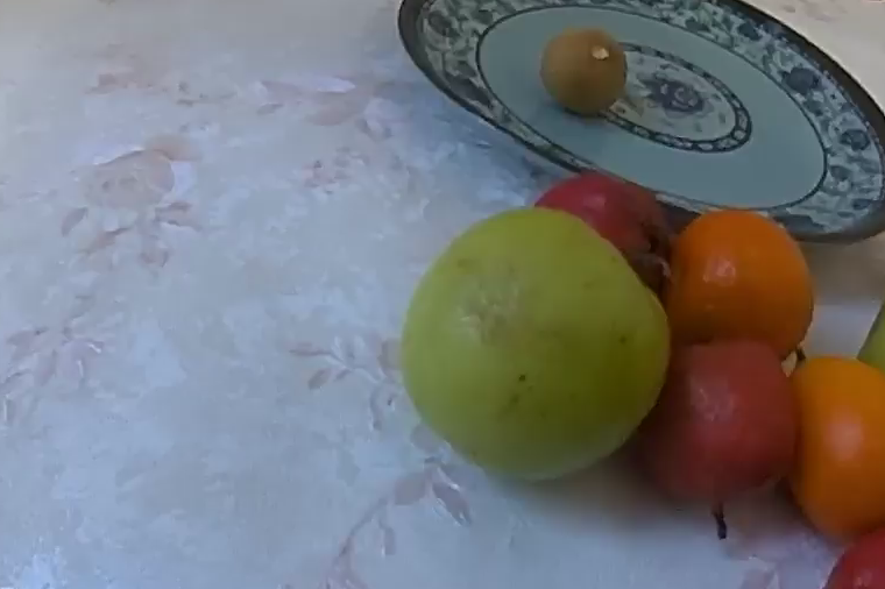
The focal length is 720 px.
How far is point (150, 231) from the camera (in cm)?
17.0
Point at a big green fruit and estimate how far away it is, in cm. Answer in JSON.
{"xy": [535, 336], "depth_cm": 10.2}
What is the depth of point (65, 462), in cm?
13.3
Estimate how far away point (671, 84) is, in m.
0.211
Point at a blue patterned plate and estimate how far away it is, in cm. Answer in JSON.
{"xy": [735, 111], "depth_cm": 20.4}
